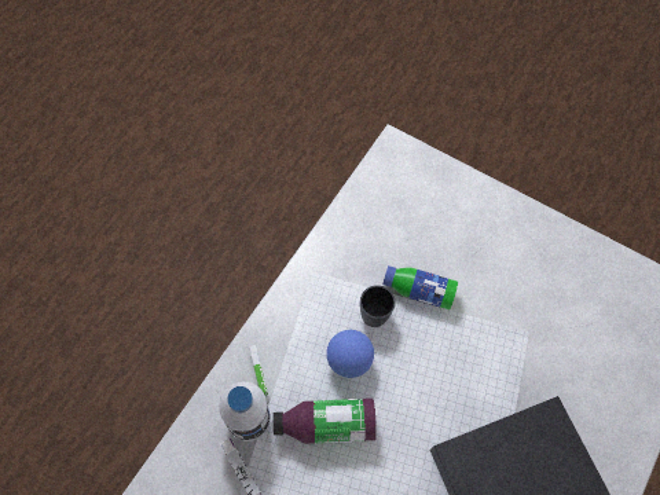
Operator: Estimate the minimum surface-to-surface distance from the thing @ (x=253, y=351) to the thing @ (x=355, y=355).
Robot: 91 millimetres.
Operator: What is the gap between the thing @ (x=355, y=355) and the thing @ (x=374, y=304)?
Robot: 22 millimetres.
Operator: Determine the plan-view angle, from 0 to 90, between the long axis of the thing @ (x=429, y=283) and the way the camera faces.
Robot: 75 deg.
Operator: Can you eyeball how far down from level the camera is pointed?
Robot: 65 deg.
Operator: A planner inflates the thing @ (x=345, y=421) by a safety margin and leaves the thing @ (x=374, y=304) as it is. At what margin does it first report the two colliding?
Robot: 107 millimetres.
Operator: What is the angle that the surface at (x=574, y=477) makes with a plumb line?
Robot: 90 deg.
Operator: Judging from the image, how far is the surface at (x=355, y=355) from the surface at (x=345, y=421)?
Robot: 87 millimetres.
